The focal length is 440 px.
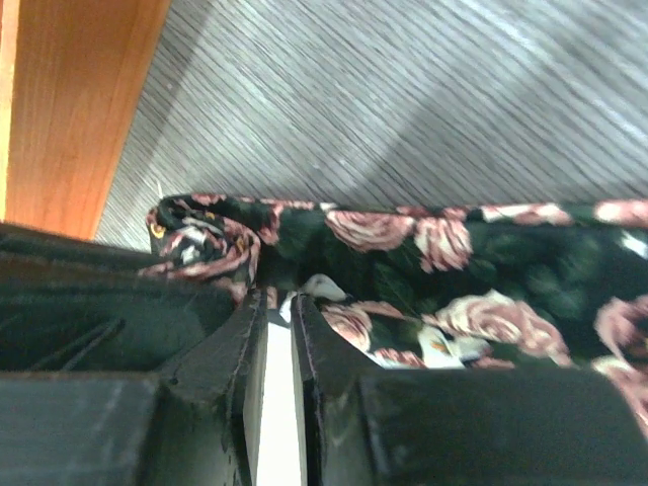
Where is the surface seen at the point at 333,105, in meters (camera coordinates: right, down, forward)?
(0.002, -0.038, 0.122)

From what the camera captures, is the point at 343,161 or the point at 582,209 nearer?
the point at 582,209

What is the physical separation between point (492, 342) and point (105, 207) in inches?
6.92

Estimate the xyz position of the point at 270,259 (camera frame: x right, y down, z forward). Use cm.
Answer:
(-1.7, 0.5, 13.9)

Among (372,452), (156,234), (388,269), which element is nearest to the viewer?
(372,452)

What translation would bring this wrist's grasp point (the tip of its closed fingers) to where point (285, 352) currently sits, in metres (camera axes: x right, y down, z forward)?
(0.000, 0.023, 0.023)

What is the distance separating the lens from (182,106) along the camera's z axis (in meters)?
0.15

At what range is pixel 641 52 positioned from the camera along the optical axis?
87 mm

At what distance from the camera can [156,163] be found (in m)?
0.17

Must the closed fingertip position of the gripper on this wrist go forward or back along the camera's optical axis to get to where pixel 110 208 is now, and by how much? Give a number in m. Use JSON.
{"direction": "forward", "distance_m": 0.051}

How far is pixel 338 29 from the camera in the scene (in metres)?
0.11

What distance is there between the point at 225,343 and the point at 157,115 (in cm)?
10.4

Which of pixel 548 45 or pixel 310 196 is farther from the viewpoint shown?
pixel 310 196

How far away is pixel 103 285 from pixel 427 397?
8.6 cm

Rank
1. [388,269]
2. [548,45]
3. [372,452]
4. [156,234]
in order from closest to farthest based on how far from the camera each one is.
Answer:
[372,452] < [548,45] < [388,269] < [156,234]

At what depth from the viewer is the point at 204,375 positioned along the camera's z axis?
76 mm

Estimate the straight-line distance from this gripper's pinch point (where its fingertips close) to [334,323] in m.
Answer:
0.02

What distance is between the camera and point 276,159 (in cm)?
13.9

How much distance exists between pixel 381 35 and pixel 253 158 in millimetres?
56

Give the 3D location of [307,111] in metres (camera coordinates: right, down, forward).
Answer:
(-0.005, -0.038, 0.127)

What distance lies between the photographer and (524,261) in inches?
3.94

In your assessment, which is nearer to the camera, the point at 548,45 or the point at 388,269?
the point at 548,45

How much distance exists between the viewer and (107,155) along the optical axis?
173 millimetres

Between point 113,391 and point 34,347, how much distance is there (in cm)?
7.7

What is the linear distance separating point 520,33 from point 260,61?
0.07m

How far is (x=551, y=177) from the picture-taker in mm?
102

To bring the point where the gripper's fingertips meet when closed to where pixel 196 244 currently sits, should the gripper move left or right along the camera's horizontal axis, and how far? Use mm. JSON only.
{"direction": "left", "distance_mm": 24}
